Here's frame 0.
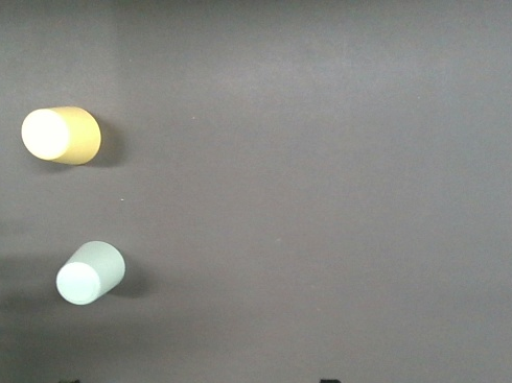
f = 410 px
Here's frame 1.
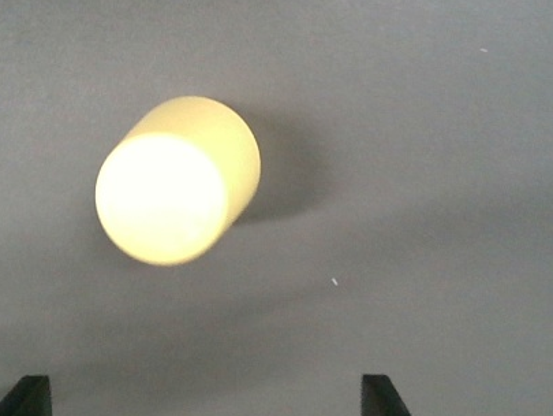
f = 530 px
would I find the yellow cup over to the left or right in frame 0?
Left.
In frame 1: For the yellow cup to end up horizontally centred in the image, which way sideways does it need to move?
Right.
